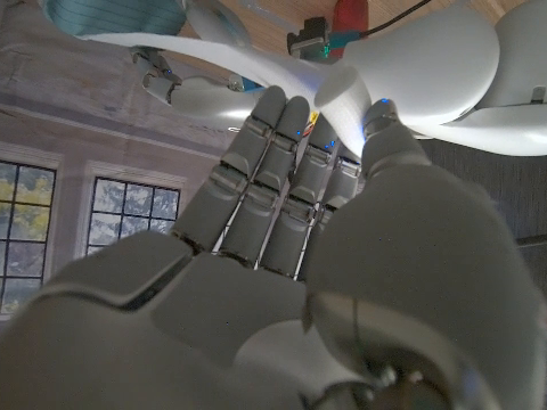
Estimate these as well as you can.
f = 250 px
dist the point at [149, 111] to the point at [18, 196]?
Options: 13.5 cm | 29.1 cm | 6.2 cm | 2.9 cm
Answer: 29.1 cm
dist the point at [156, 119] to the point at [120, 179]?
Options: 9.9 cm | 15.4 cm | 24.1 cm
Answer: 15.4 cm
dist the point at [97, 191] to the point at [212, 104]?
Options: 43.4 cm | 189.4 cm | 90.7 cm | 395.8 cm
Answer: 43.4 cm
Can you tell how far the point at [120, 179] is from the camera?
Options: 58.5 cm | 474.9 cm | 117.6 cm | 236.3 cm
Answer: 58.5 cm
